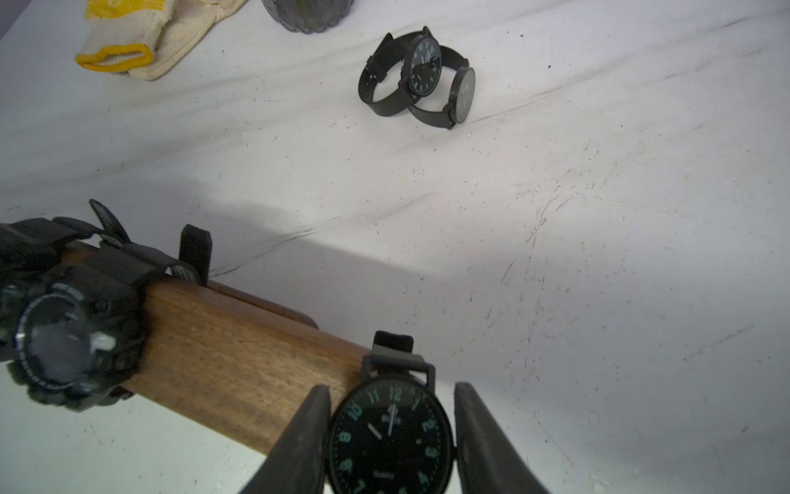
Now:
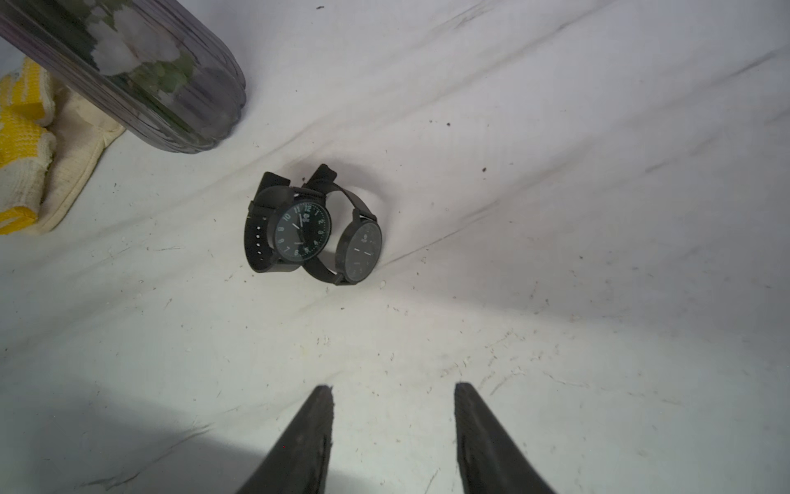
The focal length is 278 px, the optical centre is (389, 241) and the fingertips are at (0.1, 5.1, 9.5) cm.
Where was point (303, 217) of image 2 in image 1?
[428, 55]
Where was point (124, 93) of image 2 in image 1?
out of view
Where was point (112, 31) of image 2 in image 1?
out of view
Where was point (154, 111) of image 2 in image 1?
out of view
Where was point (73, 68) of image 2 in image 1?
out of view
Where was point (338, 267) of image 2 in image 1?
[450, 101]
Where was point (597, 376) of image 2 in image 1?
[634, 200]
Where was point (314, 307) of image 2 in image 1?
[410, 147]
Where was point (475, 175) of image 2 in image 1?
[542, 69]
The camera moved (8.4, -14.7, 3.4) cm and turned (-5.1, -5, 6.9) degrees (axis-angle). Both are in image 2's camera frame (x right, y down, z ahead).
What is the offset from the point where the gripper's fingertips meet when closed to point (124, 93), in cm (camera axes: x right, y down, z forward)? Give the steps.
Match in image 1: out of view, so can't triangulate
Depth ≈ 18.6 cm
Right of the camera ≈ -17.9 cm
Down from the camera ≈ -9.2 cm
Offset = (right, down, depth) - fingertips = (-17.9, -9.2, 18.6) - (0.1, 5.1, 9.5) = (-18.0, -14.3, 9.1) cm
Is that point where the fingertips would close? no
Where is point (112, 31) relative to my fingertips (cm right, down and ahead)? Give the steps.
Match in image 1: out of view, so can't triangulate
Depth ≈ 16.1 cm
Right of the camera ≈ -16.2 cm
Down from the camera ≈ -11.3 cm
Offset = (right, down, depth) - fingertips = (-16.2, -11.3, 16.1) - (0.1, 5.1, 9.5) = (-16.3, -16.4, 6.6) cm
Is that point where the fingertips would close? no
